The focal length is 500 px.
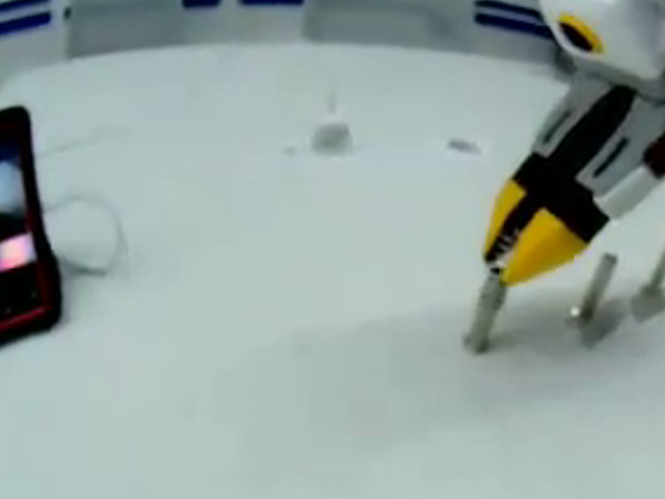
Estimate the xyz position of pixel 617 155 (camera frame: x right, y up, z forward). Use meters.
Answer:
(0.134, 0.049, 0.209)

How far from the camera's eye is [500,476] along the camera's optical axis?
21.8 centimetres

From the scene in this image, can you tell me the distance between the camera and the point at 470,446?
0.768ft

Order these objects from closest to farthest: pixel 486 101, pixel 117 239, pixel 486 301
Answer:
pixel 486 301, pixel 117 239, pixel 486 101

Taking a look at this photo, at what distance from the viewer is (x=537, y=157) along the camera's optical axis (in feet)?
0.84

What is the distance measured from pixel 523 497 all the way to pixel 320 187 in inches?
12.70

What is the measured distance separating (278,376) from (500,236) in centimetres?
14.7

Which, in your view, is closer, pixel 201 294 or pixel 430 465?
pixel 430 465

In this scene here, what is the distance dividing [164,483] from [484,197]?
1.255 ft

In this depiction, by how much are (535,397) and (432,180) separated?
0.909 feet

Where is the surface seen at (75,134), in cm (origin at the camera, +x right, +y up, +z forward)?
(-32.5, 14.4, 54.5)

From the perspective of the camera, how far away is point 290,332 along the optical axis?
300 millimetres

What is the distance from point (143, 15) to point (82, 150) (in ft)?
4.60

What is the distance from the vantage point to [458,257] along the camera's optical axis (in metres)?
0.38

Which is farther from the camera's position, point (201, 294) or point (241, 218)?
point (241, 218)

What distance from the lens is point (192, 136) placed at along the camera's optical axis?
1.773 feet

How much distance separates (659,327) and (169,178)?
45.0cm

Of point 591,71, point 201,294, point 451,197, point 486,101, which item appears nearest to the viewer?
point 591,71

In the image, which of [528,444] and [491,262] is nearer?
[528,444]

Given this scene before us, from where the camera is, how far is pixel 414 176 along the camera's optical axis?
1.617ft

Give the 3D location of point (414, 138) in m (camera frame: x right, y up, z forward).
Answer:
(0.093, 0.133, 0.578)

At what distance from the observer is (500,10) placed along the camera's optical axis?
2201mm

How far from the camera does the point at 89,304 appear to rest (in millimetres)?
309
